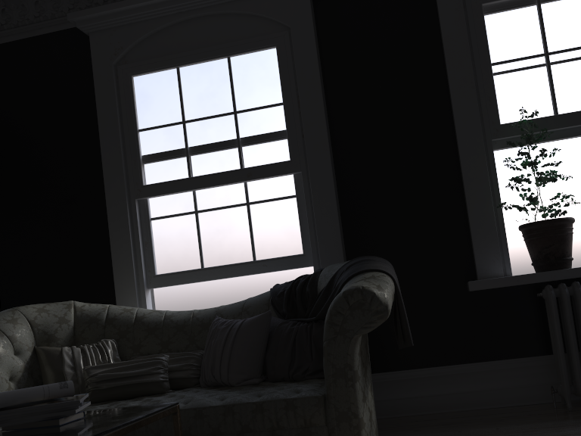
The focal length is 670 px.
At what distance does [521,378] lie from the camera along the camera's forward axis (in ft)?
15.3

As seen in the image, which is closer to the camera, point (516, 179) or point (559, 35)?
point (516, 179)

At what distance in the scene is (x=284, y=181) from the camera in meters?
5.22

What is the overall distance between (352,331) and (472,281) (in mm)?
1549

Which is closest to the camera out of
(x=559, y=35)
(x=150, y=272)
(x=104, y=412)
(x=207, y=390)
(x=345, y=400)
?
(x=104, y=412)

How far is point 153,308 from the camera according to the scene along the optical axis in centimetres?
571

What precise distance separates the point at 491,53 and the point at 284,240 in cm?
205

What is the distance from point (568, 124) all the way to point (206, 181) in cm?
270

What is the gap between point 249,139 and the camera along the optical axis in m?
5.26

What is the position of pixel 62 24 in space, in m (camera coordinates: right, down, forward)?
(-1.93, -1.63, 5.84)

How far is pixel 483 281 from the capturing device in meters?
4.54

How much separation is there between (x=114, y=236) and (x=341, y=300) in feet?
8.57

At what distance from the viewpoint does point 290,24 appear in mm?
5229

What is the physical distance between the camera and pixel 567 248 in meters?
4.47

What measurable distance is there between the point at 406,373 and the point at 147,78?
309 cm

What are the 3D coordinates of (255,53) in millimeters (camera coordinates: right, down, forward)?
(-273, -1282, 5329)

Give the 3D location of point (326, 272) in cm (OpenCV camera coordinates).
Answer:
(23, 35, 428)

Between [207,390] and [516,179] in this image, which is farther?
[516,179]

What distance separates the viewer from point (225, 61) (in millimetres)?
5377

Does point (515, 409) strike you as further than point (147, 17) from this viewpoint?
No

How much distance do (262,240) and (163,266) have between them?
841 mm

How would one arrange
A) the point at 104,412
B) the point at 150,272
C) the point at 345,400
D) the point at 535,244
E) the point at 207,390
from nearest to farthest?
1. the point at 104,412
2. the point at 345,400
3. the point at 207,390
4. the point at 535,244
5. the point at 150,272

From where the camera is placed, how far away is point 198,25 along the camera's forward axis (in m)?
5.45
